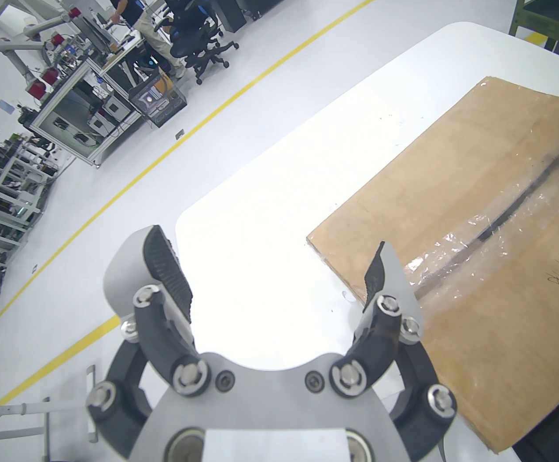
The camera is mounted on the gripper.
Q: Please determine how far apart pixel (x=175, y=21) and the box at (x=460, y=197) are. Use metres. Tell me briefly.
A: The direct distance between pixel (x=175, y=21) and the box at (x=460, y=197) works out to 3.41 m.
Q: Using depth, how far is pixel (x=266, y=88) from pixel (x=312, y=237)? Use metres. Tell me briefly.
A: The distance separating pixel (x=266, y=88) and pixel (x=312, y=237) is roughly 2.10 m.
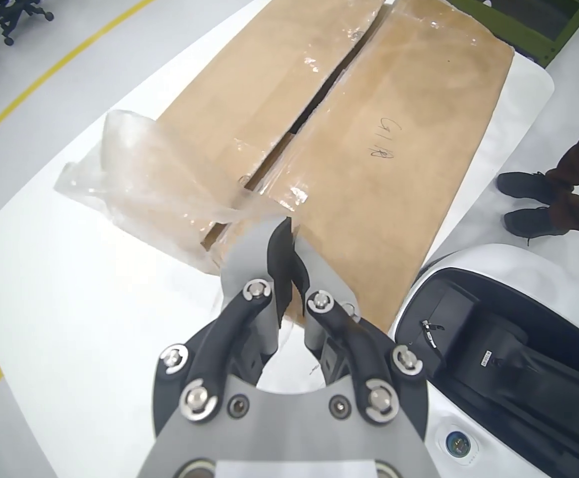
Q: Please determine how far apart pixel (x=37, y=373) and the box at (x=405, y=171) are. Use metres. Tell me briefly.
A: The direct distance between pixel (x=37, y=373) and the box at (x=405, y=171) works out to 0.52 m.
Q: Using depth, how far is pixel (x=406, y=180) from pixel (x=271, y=346)? Use metres. Tell me briefly.
A: The distance separating pixel (x=406, y=180) and pixel (x=271, y=346) is roughly 0.14 m.
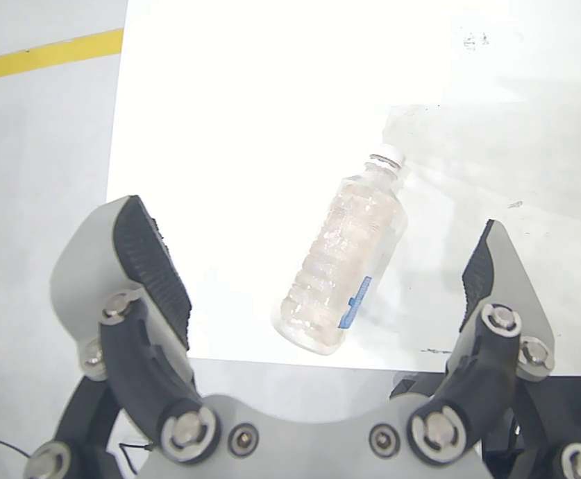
Q: Please determine how far apart the bottle at (x=342, y=260) and pixel (x=464, y=65) are. Use metres. Tell me briefly.
A: The direct distance between the bottle at (x=342, y=260) and pixel (x=464, y=65) works out to 0.23 m.
Q: Using depth, how far is pixel (x=225, y=272) from pixel (x=389, y=268)? Use metres. Tell me briefly.
A: The distance separating pixel (x=225, y=272) and pixel (x=389, y=268) is roughly 0.16 m.
